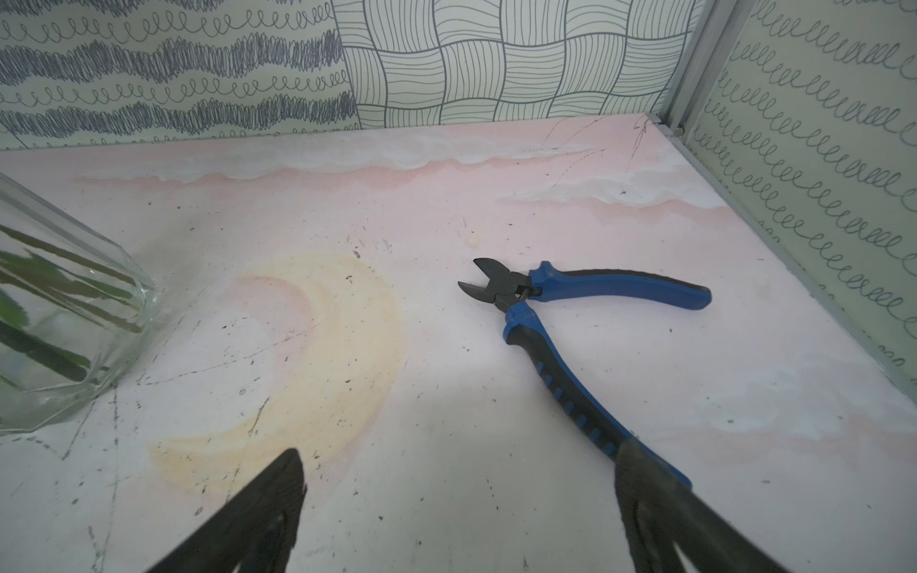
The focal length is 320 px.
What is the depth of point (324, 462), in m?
0.158
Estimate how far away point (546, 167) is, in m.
0.313
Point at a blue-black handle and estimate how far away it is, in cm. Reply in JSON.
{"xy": [555, 285], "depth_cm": 20.2}
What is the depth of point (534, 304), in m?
0.213
